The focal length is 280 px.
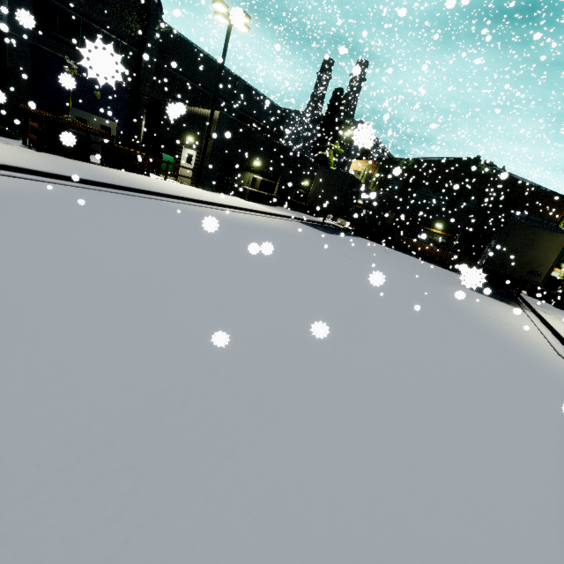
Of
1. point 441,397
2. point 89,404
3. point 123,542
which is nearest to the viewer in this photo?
point 123,542

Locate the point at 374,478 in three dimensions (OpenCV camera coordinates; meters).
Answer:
(0.81, 1.73, 2.48)

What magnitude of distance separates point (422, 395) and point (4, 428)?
4471mm

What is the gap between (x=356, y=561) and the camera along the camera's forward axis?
6.08 feet

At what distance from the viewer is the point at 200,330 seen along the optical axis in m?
3.80

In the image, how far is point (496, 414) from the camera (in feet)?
13.6

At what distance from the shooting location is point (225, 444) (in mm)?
2363

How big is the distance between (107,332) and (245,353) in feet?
5.29

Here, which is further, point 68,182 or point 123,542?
point 68,182

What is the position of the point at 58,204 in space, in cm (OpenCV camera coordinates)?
(-569, -199, 718)

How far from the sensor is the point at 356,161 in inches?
1336

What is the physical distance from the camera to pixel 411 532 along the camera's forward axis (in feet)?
7.02

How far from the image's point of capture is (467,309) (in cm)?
1051

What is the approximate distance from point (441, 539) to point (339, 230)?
25186 mm

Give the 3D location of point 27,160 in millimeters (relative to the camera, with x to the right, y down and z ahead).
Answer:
(-8889, -4236, 9859)

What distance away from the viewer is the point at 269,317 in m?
4.79

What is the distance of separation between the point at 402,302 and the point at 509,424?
15.6 ft

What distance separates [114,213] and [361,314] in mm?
7210

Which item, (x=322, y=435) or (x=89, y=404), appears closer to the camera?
(x=89, y=404)

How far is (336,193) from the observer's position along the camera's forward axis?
19750 mm

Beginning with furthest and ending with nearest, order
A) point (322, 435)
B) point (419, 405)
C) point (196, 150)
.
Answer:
point (196, 150), point (419, 405), point (322, 435)

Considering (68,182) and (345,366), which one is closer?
(345,366)

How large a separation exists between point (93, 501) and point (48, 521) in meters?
0.22
